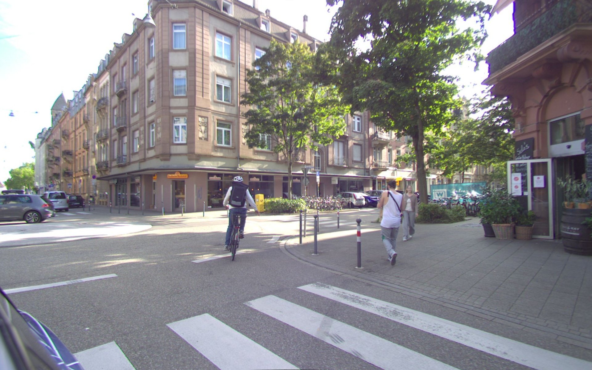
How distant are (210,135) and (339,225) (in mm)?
14047

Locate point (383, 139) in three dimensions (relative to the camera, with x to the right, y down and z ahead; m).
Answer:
(11.86, -5.60, 39.78)

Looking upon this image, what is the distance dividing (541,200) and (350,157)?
28.4 m

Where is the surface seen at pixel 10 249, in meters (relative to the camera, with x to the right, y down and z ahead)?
(-7.15, 1.61, 7.82)

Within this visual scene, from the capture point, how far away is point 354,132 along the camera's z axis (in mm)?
37194

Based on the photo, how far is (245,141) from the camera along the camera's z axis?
26.2m

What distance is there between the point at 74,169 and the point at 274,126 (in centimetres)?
4580

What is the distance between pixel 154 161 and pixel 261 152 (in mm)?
8841

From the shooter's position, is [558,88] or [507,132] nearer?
[558,88]

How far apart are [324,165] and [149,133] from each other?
1741cm

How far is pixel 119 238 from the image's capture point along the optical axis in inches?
378

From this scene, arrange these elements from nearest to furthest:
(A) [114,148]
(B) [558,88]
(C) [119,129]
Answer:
(B) [558,88], (C) [119,129], (A) [114,148]

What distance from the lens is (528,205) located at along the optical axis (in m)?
8.24

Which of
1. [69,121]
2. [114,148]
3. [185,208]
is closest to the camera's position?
[185,208]

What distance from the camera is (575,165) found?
8.20m

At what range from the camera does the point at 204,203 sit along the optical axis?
23.5 metres

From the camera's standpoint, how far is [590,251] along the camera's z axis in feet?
20.3

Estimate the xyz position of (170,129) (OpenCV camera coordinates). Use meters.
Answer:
(-9.18, -4.03, 23.30)

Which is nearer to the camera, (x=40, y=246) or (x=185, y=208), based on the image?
(x=40, y=246)

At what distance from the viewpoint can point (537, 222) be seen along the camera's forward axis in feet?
26.5

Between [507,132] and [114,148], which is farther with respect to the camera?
[507,132]

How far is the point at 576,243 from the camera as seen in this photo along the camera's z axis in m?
6.36

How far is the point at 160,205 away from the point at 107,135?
19.0 meters
